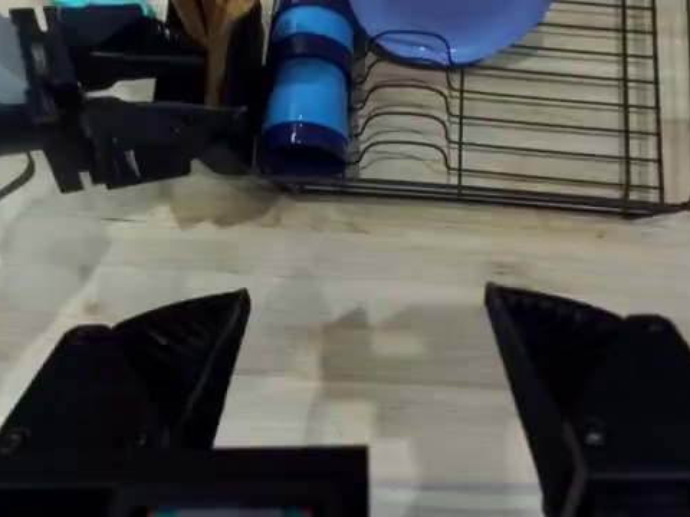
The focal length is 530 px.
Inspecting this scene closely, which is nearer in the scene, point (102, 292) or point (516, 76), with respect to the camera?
point (102, 292)

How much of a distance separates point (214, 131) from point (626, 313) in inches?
15.44

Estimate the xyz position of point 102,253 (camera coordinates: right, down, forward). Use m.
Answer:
(-0.225, -0.005, 0.496)

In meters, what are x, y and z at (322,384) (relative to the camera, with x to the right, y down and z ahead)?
(-0.020, 0.112, 0.471)

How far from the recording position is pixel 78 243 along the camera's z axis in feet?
1.634

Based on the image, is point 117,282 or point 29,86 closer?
point 29,86

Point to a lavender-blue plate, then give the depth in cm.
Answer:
(460, 26), 48.4 cm

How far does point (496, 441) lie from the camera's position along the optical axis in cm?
46.0

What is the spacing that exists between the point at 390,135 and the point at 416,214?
84 millimetres

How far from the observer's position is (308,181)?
456 millimetres

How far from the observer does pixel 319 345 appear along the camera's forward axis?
0.477 metres

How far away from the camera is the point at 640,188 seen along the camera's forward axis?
498 mm

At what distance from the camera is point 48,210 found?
0.504 metres

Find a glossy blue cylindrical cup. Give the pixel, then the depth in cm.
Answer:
(308,86), 42.7 cm

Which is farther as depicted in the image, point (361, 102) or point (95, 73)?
point (361, 102)

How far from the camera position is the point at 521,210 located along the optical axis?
19.58 inches

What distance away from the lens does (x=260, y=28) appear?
0.471 m

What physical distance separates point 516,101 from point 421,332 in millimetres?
251

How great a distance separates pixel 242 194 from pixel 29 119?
226 millimetres
